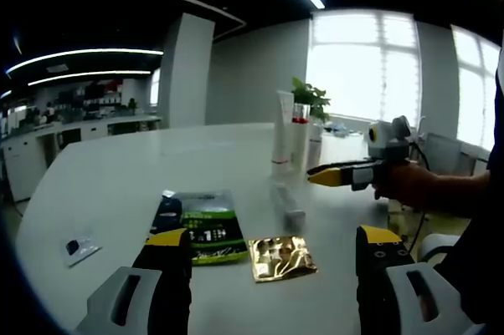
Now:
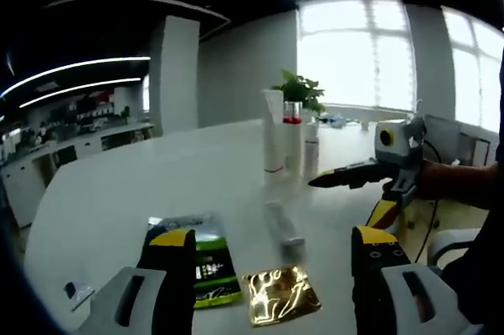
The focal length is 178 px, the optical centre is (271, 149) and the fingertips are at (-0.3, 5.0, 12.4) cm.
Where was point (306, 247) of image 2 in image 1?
[306, 220]
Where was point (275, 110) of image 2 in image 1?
[286, 109]
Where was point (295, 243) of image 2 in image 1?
[297, 215]
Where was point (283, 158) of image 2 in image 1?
[289, 153]
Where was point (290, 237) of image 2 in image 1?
[292, 210]
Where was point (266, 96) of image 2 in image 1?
[280, 96]
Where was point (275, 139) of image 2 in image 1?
[283, 135]
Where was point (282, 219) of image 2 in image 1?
[286, 198]
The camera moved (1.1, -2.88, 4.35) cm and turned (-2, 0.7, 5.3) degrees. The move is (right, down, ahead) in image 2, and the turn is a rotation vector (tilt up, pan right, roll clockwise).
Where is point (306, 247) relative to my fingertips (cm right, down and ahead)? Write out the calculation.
In image 1: (306, 220)
Lens distortion: too large to triangulate
Estimated depth ≈ 18.9 cm
Right of the camera ≈ 4.3 cm
Down from the camera ≈ 11.9 cm
From the fingertips = (right, down, depth) − fingertips = (4.3, 11.9, 18.9) − (-0.3, 5.0, 12.4) = (4.6, 6.9, 6.5) cm
Would closing now pinch that exact spot? no
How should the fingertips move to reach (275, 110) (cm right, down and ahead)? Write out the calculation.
In image 1: (286, 109)
Lens distortion: small
With the camera's turn undone = (286, 109) rotated by (2, -0.7, -5.3) degrees = (280, 101)
Disparity in y = 101 − 110 = -9 px, too small to triangulate
Estimated depth ≈ 32.3 cm
Right of the camera ≈ 0.9 cm
Down from the camera ≈ -7.2 cm
From the fingertips = (right, down, depth) − fingertips = (0.9, -7.2, 32.3) − (-0.3, 5.0, 12.4) = (1.2, -12.2, 19.9) cm
Would closing now pinch that exact spot? no
